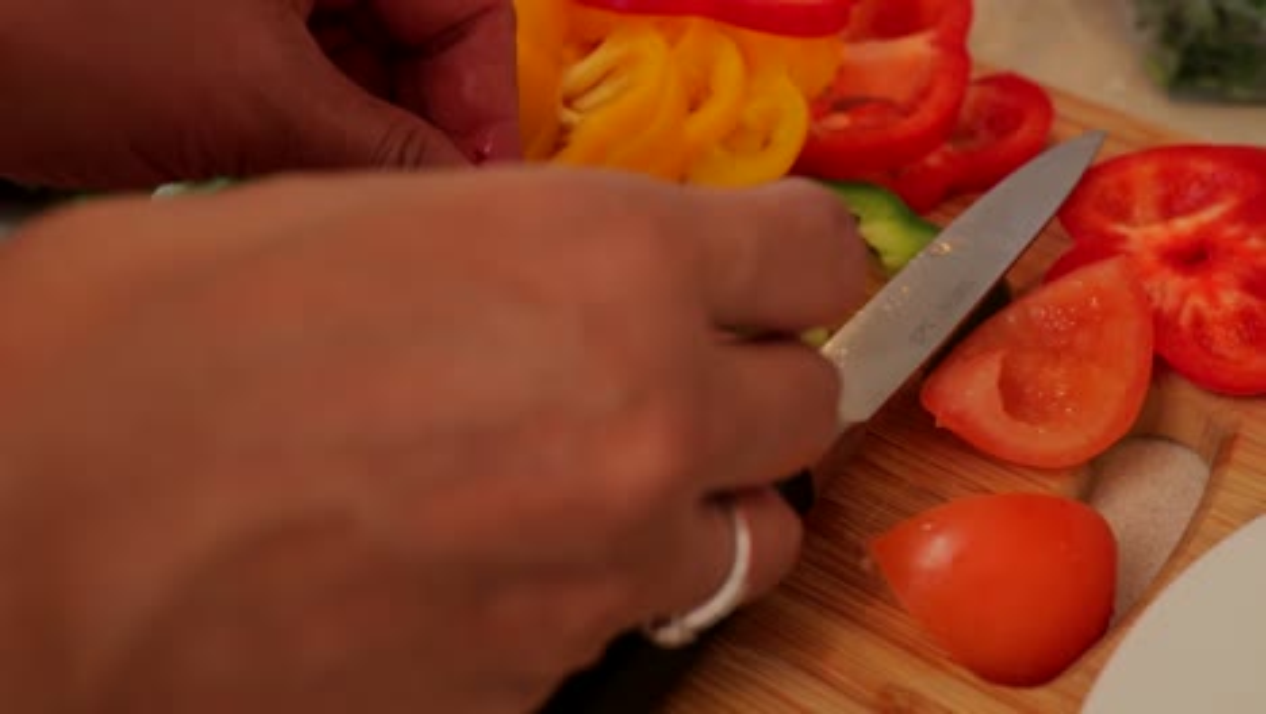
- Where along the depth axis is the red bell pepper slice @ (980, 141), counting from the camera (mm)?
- 665 millimeters
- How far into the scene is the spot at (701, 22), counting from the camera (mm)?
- 643 millimeters
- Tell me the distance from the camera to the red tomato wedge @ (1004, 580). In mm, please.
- 525 millimeters
